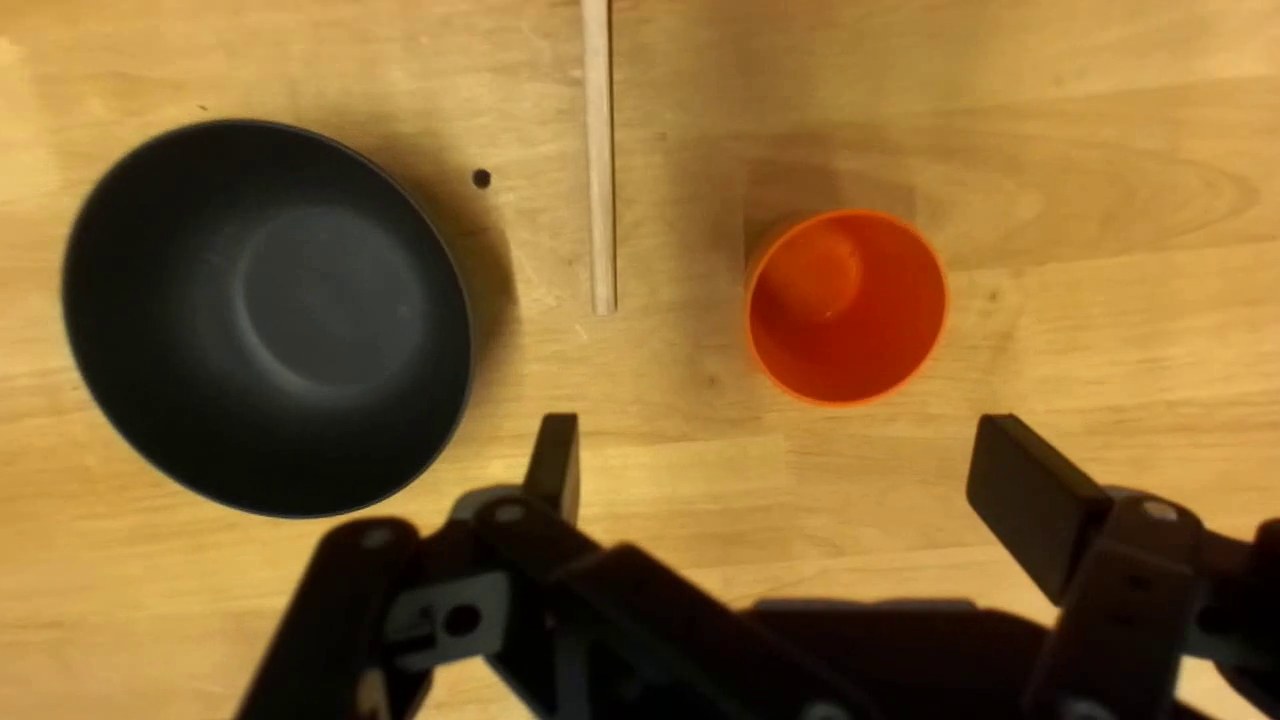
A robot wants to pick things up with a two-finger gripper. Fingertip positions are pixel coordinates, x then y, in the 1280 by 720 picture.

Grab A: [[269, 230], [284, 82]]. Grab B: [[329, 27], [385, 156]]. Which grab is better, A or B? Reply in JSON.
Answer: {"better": "A", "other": "finger_hits_object"}

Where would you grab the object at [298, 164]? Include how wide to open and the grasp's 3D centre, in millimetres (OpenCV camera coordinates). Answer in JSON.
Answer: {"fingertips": [[282, 245], [309, 77]], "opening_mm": 72, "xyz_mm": [-146, -84, 310]}

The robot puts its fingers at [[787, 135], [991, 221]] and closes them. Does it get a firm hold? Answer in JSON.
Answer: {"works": false, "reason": "slips"}

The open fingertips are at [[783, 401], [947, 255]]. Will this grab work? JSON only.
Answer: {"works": true}

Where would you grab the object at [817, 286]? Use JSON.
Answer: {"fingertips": [[743, 344], [883, 207]]}

